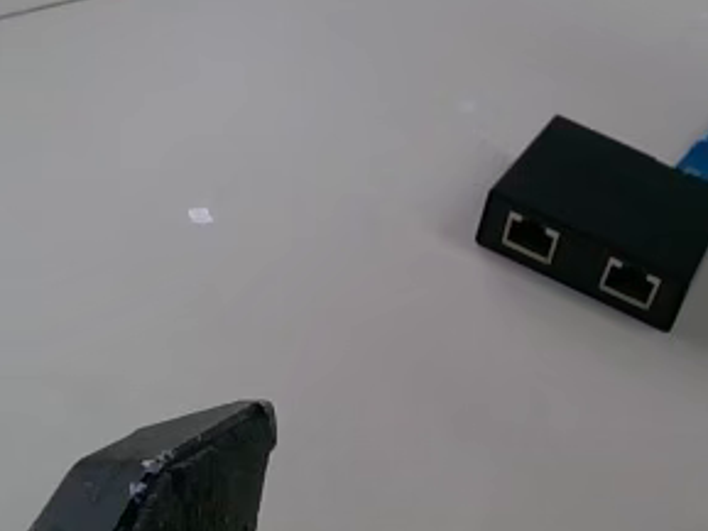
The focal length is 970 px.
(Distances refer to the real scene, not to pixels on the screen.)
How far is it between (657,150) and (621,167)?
34 millimetres

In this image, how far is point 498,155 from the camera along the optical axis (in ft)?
0.884

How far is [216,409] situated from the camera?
0.325 ft

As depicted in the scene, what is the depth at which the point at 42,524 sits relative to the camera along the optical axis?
0.072 m

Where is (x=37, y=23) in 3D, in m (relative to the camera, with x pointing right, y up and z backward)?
(-0.085, 0.066, -0.289)

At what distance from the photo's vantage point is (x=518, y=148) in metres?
0.273

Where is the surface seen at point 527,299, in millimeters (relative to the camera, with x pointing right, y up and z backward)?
(42, -8, -230)

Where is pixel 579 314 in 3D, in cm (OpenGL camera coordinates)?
(5.4, -1.2, -22.8)

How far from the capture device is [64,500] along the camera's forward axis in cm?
7.4

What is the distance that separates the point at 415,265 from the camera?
0.762ft

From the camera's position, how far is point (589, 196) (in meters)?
0.240

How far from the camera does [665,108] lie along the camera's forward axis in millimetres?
297

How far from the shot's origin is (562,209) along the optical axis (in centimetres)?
23.4
